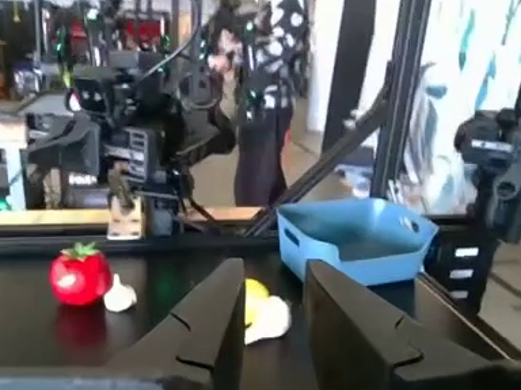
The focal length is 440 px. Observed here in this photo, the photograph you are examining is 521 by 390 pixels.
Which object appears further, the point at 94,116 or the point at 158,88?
the point at 158,88

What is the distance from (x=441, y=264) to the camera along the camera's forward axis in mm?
779

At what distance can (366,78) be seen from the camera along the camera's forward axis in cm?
374.2

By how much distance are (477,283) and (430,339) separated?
84.5 centimetres

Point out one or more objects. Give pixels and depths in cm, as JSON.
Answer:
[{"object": "table", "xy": [6, 351], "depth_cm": 41.8}]

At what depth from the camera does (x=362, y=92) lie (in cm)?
380.1

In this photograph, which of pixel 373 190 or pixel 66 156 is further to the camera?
pixel 373 190

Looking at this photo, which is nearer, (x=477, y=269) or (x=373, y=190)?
(x=373, y=190)

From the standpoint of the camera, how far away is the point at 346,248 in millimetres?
680

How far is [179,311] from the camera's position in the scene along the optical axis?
0.242ft

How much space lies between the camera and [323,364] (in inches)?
3.46

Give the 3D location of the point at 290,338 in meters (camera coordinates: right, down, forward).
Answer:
(0.033, 0.157, 0.478)

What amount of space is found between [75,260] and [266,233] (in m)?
0.31

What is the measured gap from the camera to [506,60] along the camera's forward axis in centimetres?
249.7

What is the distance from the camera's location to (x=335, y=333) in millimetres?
81

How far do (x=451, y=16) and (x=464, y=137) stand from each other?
239.6cm

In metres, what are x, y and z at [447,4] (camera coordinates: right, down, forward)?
(1.127, -1.156, 2.734)

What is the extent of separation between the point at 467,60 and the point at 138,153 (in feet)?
8.87
